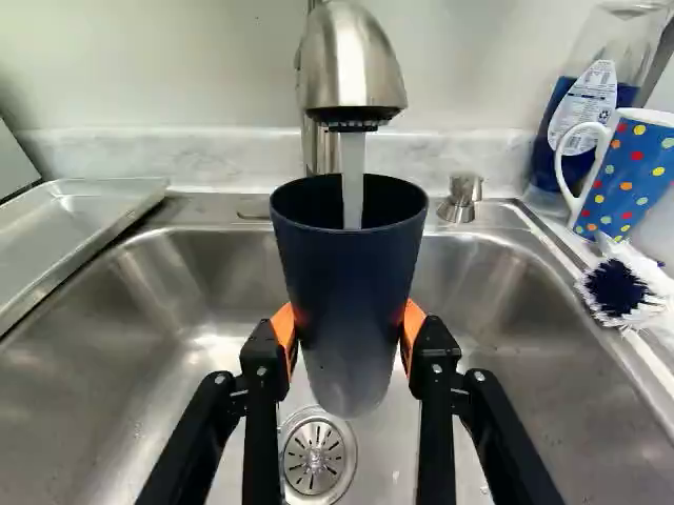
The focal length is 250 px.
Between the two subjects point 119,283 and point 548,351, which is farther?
point 119,283

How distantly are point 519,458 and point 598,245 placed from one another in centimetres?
34.0

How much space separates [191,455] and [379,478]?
314 millimetres

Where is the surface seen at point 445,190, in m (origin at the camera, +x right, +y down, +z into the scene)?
(0.170, -0.125, 0.428)

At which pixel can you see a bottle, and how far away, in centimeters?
(590, 105), 29.4 centimeters

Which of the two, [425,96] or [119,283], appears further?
[425,96]

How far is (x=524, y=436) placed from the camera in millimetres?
93

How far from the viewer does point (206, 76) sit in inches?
14.11

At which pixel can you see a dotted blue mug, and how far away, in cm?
(629, 174), 26.1 cm

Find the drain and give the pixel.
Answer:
(316,458)

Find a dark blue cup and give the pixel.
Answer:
(348, 274)

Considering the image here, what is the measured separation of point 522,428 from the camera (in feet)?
0.316

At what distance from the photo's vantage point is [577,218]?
12.74 inches

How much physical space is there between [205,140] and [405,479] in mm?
559

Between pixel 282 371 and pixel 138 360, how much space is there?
32.3 centimetres

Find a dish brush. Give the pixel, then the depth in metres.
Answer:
(621,289), 0.213 metres

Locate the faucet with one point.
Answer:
(353, 63)

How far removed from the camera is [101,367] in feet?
0.942

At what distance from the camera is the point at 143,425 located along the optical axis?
1.063ft

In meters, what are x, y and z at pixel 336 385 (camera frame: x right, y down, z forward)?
(-0.006, 0.072, 0.148)

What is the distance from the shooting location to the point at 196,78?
1.182ft

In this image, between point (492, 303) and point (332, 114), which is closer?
point (332, 114)

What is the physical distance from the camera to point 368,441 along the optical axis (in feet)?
1.118
